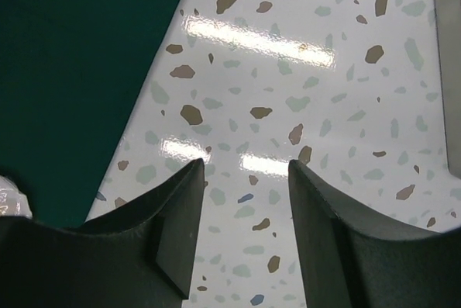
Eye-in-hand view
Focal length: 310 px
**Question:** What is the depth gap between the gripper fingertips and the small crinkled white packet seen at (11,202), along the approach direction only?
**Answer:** 3.7 centimeters.

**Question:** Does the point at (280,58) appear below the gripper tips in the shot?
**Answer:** No.

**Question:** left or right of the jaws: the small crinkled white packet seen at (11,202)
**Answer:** Left.

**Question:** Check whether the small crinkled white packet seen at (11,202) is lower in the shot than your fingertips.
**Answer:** Yes.

